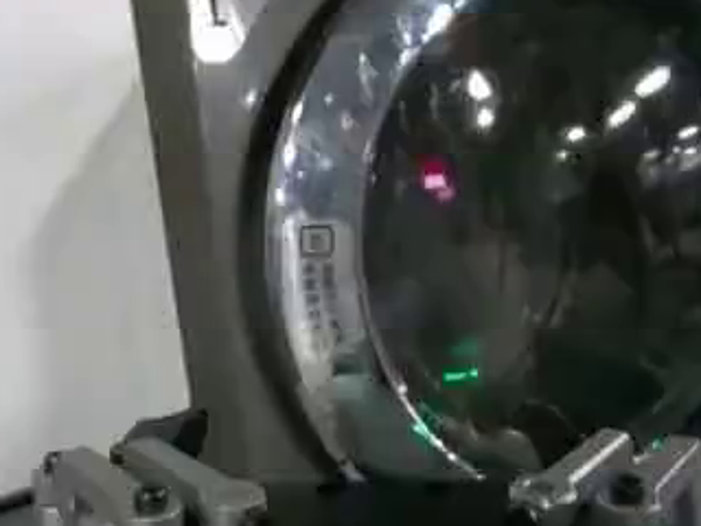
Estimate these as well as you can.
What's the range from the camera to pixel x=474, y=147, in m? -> 0.611 m
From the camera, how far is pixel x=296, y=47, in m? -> 0.560 m
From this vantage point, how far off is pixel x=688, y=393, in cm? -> 65.7 cm
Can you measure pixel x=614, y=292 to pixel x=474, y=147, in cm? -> 18.7 cm
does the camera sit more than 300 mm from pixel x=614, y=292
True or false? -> true
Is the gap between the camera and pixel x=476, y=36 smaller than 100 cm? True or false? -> true
